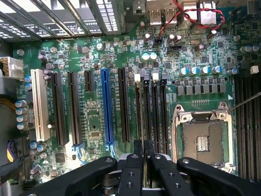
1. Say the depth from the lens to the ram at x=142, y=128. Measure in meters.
Roughly 0.202 meters.
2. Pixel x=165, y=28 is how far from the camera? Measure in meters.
0.200 meters, roughly.
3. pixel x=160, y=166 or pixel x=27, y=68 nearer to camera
Pixel x=160, y=166 is closer to the camera.
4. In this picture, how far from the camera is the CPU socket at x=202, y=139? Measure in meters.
I'd say 0.203 meters.
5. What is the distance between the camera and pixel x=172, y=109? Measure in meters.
Pixel x=172, y=109 sits about 0.204 meters away.
